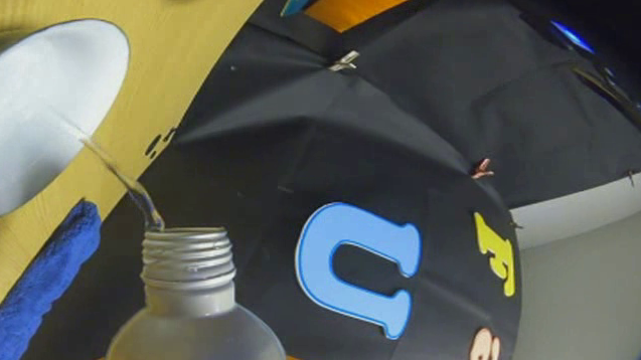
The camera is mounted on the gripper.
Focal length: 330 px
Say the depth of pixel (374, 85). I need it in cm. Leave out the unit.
80.0

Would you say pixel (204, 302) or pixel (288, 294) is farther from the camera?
pixel (288, 294)

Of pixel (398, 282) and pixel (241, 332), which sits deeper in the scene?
pixel (398, 282)

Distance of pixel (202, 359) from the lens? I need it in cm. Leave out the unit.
7.8

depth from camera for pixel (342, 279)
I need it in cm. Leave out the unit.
62.2

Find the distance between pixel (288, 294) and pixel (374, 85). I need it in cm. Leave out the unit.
58.6

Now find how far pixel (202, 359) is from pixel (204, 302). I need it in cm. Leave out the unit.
2.0

